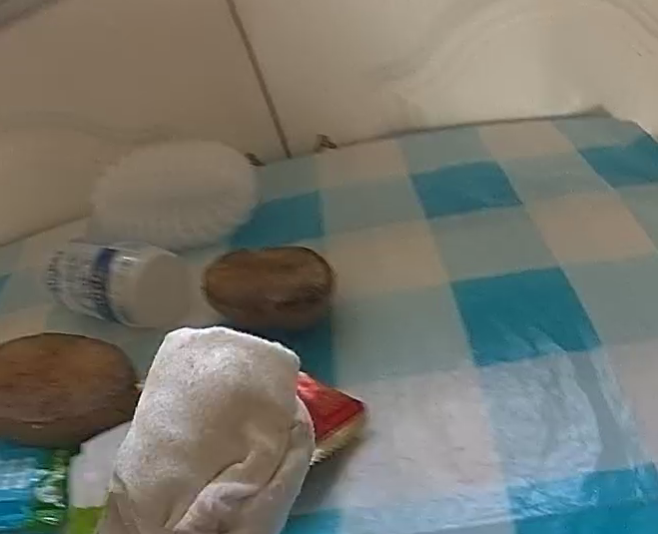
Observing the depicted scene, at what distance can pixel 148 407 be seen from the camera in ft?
0.397

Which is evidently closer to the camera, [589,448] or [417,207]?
[589,448]

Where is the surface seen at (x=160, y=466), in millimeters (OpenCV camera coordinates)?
(-32, 39, 112)

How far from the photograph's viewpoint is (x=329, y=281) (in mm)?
261

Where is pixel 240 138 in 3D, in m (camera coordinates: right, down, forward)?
(-0.058, -0.091, 0.425)

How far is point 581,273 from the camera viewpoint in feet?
0.885

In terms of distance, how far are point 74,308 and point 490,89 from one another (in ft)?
1.007

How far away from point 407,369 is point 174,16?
0.270 metres

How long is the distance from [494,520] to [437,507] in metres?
0.020

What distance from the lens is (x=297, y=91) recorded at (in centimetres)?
40.7

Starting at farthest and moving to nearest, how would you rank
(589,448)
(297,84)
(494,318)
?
(297,84), (494,318), (589,448)

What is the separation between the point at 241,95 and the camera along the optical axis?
0.406 meters

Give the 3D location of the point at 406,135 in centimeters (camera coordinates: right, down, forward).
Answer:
(5.7, -9.3, 42.6)

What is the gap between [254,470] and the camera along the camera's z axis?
11.4 centimetres

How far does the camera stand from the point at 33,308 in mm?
348

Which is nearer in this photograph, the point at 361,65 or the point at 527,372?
the point at 527,372

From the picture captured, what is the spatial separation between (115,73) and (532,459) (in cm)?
34.3

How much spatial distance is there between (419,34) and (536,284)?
199 mm

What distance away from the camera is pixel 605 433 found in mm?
198

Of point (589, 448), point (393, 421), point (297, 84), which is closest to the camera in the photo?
point (589, 448)

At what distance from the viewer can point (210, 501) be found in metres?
0.109
